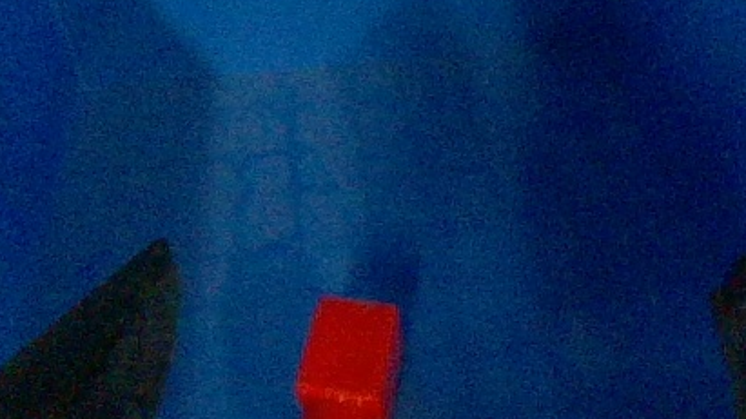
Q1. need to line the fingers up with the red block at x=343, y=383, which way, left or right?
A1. Going by the photo, left.

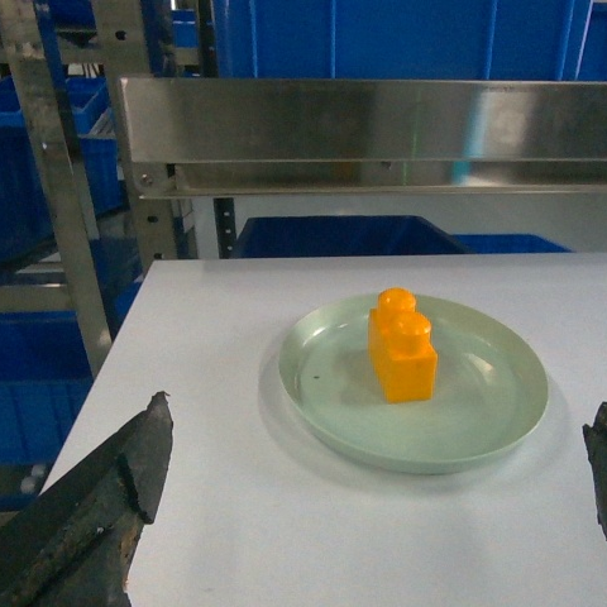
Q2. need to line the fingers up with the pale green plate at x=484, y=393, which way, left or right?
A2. Going by the photo, right.

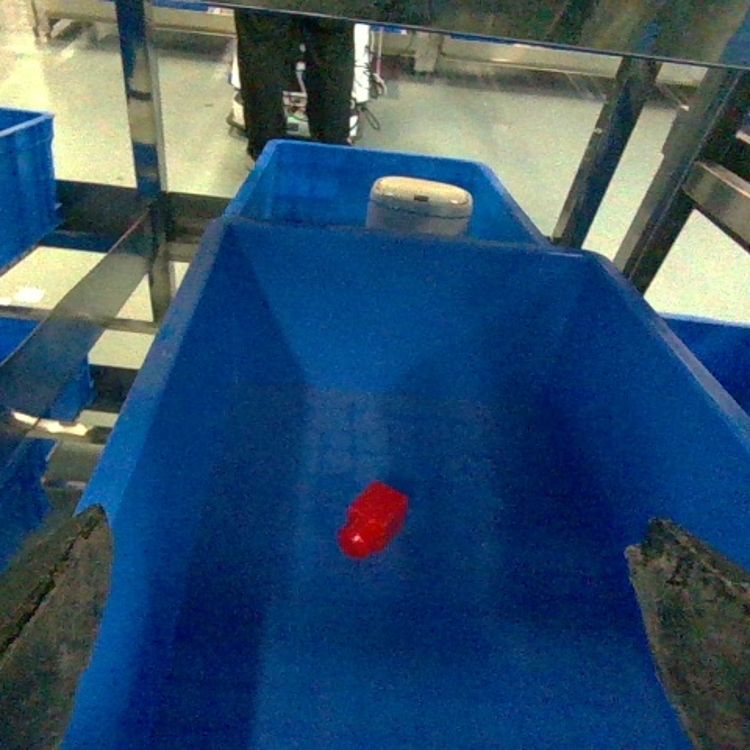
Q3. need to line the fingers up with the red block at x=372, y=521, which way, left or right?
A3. Going by the photo, right.

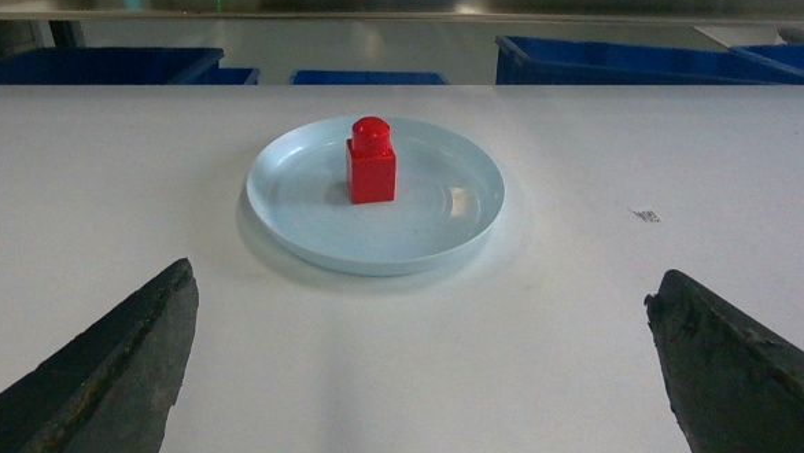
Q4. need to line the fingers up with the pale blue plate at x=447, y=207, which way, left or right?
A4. Going by the photo, right.

